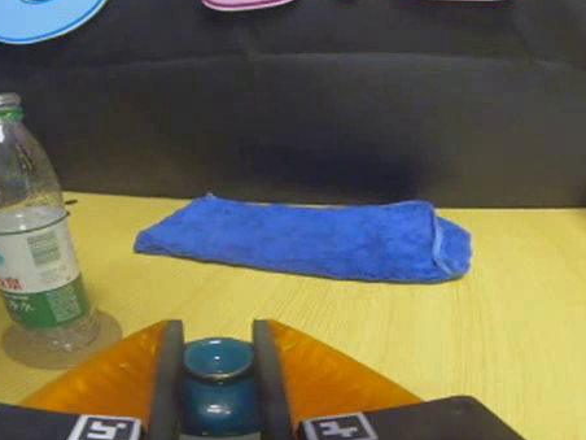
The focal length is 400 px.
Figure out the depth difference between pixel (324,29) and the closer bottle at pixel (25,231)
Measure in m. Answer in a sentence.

How much farther pixel (324,29) is than the bottle at pixel (25,231) from the camera: 0.215 metres.

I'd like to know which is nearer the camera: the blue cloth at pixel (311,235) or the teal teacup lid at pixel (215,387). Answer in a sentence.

Between the blue cloth at pixel (311,235) and the teal teacup lid at pixel (215,387), the one that comes first in depth is the teal teacup lid.

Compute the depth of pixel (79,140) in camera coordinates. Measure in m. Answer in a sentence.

The photo places pixel (79,140) at a depth of 0.541 metres.

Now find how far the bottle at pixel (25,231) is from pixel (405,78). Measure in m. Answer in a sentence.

Measured point to point, pixel (405,78) and the bottle at pixel (25,231) are 0.417 metres apart.

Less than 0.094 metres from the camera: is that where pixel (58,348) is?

No

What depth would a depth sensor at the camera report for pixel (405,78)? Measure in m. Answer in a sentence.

In camera coordinates, pixel (405,78) has a depth of 0.418 metres.

